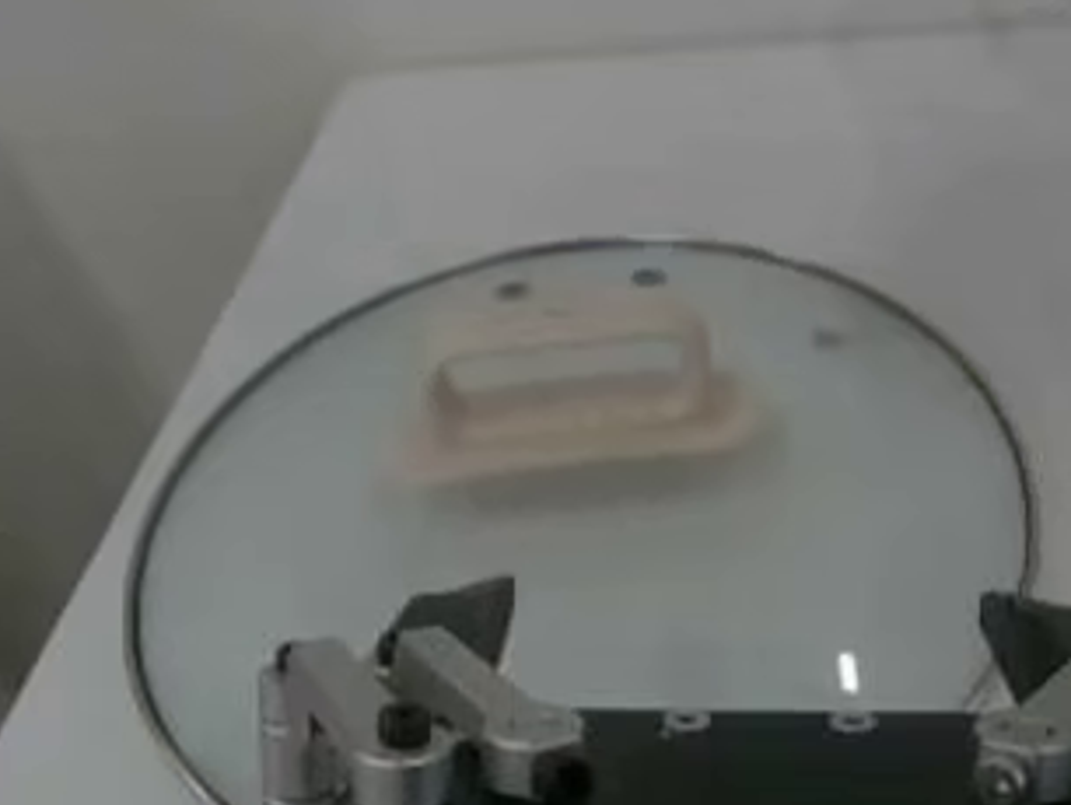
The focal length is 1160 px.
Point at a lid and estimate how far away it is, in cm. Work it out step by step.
Position in the image: (656, 425)
Endpoints: (131, 583), (1013, 431)
Apparent span = √((1013 - 131)² + (583 - 431)²) = 895 px
True span ≈ 28.7 cm
Depth = focal length · true span / apparent span = 1160 · 28.7 / 895 = 37.2 cm
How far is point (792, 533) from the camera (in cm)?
35.8
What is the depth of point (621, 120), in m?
0.58
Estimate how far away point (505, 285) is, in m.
0.46
